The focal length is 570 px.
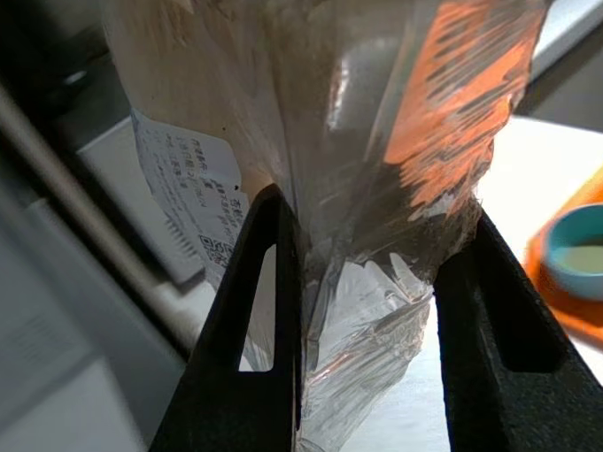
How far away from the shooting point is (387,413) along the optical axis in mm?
627

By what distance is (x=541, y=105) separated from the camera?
3.759 feet

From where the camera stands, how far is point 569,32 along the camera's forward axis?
1140 millimetres

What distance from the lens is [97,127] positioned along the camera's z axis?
0.797 meters

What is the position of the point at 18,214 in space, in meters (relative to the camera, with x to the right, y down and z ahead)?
(-0.302, -0.013, 0.621)

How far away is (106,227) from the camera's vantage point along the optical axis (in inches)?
29.84

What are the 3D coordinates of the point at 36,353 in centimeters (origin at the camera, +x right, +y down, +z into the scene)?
(-30.2, 14.4, 66.7)

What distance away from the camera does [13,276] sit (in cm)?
62.8

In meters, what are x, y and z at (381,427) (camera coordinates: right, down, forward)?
(0.086, 0.216, 0.624)

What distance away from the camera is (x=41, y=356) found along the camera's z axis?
0.672 meters

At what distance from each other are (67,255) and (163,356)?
197 mm

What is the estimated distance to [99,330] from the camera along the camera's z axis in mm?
701

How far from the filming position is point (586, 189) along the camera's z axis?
2.458 ft
